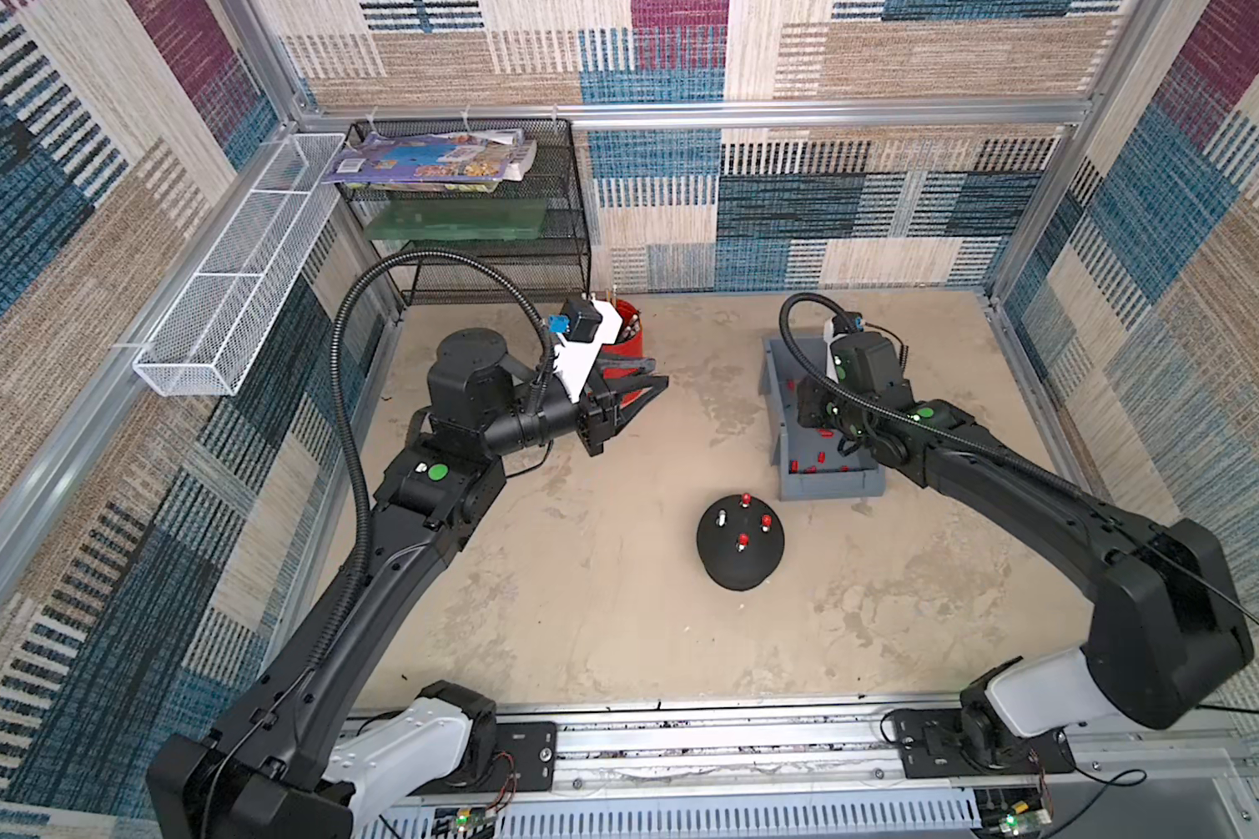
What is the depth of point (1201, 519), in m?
0.80
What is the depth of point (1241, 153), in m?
0.73
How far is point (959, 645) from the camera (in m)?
0.83
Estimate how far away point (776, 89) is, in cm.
95.0
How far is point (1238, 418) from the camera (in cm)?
74.4
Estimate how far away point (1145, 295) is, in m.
0.89
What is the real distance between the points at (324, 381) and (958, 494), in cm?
94.9
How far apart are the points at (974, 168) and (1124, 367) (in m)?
0.39
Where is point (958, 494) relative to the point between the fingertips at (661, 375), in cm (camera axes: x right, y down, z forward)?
27.5, 10.8, -7.3
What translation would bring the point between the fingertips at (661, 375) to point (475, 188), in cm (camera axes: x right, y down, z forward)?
-23.8, -23.3, 14.6
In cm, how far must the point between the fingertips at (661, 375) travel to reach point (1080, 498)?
38.2
